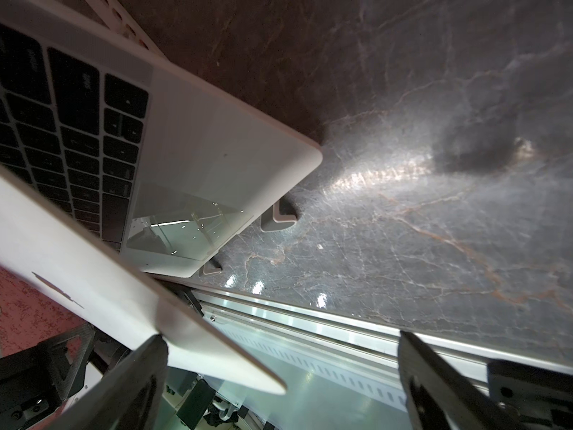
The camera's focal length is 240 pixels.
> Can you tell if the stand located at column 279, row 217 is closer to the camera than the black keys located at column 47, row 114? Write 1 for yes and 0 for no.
0
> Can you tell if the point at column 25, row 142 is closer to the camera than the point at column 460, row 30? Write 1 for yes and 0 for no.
0
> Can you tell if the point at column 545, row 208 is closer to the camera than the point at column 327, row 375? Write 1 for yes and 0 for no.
1
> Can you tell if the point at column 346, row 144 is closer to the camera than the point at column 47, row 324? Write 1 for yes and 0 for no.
1
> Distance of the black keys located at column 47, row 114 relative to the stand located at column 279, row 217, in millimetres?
roughly 141 millimeters
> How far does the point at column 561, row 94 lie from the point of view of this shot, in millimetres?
roughly 95 millimeters
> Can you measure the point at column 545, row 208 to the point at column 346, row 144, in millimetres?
roughly 98 millimeters
